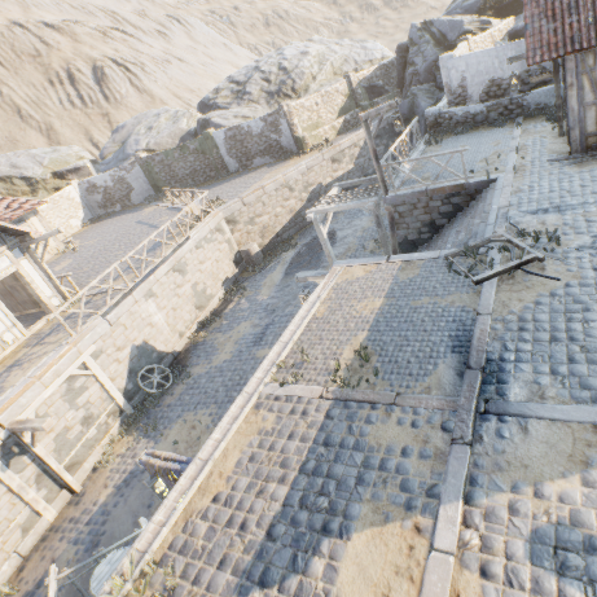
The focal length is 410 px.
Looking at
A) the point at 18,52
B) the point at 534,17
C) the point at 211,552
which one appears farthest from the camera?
the point at 18,52

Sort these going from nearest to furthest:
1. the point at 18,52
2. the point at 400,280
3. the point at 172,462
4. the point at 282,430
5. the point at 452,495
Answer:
the point at 452,495
the point at 282,430
the point at 172,462
the point at 400,280
the point at 18,52

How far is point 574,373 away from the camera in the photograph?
5893mm

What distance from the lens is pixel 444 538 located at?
4.84m

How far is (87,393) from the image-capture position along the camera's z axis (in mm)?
14237

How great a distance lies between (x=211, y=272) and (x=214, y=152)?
495 inches

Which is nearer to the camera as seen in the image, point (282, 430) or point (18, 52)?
point (282, 430)

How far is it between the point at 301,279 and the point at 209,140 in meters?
20.1

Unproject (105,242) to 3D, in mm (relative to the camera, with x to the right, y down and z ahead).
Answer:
(-11323, -3405, 25572)

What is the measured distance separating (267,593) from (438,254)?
7.80 meters

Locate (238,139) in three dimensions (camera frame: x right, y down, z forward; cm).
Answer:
(-398, -1099, 2828)

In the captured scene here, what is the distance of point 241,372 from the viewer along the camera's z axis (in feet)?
49.6

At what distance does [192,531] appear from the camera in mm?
6437

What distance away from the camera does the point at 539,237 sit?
8732 mm

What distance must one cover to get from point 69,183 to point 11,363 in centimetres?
2247

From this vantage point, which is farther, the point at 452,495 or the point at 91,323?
the point at 91,323

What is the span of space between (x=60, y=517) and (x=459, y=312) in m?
12.4

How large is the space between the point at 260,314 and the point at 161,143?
21.6 m

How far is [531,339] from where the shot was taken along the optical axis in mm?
6728

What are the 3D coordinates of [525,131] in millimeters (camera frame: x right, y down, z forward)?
(8873, -6547, 15119)

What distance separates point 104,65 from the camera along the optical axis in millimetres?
55973

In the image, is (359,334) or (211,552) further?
(359,334)

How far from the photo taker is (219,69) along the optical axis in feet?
236
